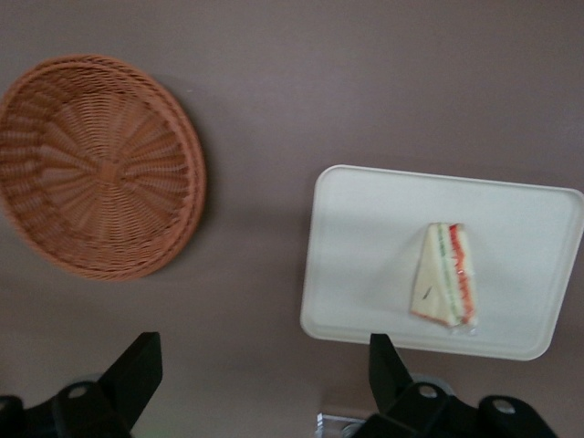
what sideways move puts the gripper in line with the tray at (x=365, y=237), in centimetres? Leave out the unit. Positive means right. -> 11.7
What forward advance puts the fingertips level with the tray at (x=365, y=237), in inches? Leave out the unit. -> 13.8
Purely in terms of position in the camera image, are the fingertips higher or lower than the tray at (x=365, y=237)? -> lower
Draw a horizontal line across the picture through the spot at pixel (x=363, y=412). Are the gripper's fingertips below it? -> no
